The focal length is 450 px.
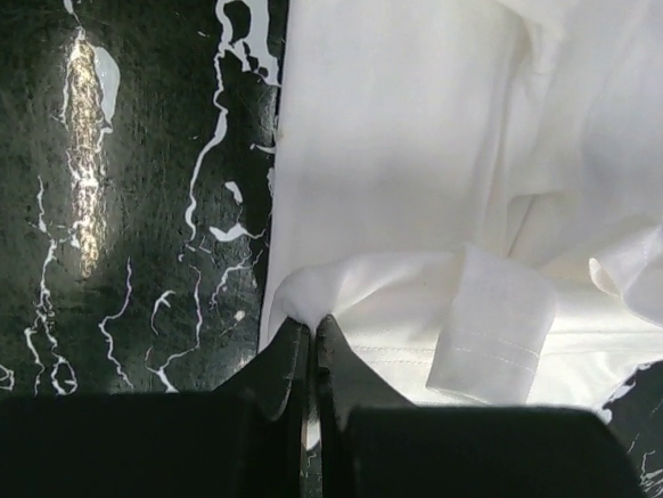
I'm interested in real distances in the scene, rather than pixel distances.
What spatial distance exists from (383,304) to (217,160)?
0.093 m

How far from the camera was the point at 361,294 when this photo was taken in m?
0.148

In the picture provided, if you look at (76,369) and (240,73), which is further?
(76,369)

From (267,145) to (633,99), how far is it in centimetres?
17.2

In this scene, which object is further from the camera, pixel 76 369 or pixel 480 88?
pixel 76 369

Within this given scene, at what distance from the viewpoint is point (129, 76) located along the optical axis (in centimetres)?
16.5

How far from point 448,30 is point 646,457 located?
176mm

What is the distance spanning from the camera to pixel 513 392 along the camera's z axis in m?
0.150

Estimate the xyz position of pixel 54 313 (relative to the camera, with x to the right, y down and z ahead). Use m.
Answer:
(-0.131, 0.031, 0.204)

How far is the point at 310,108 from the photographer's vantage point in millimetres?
183

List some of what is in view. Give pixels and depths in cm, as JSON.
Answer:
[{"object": "hemmed sleeve", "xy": [490, 327], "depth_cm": 15.1}]

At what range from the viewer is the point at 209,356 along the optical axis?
0.777 ft

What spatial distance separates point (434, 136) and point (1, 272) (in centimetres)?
19.8

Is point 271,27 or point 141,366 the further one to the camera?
point 141,366

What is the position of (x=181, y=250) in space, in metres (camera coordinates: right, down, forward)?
(-0.069, 0.001, 0.204)

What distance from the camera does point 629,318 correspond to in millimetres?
166

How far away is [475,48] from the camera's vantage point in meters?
0.180

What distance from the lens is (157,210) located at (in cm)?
19.2
